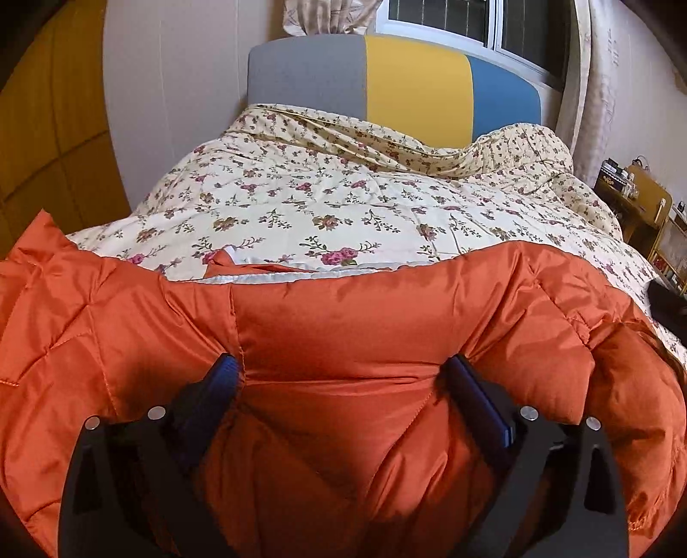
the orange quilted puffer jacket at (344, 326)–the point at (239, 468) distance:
6.8 centimetres
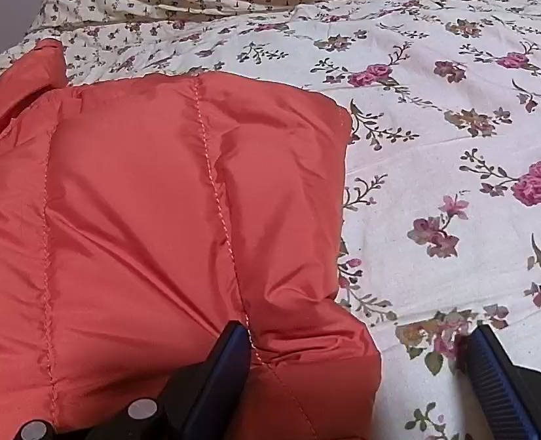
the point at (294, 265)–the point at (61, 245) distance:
8.0 centimetres
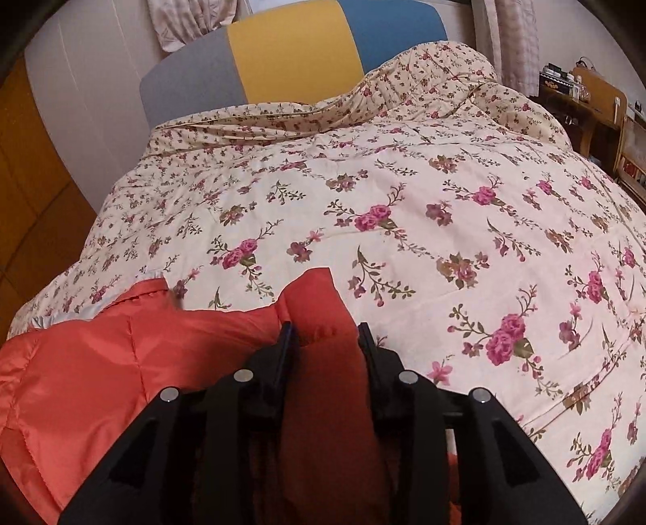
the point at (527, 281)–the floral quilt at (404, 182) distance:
12.6 centimetres
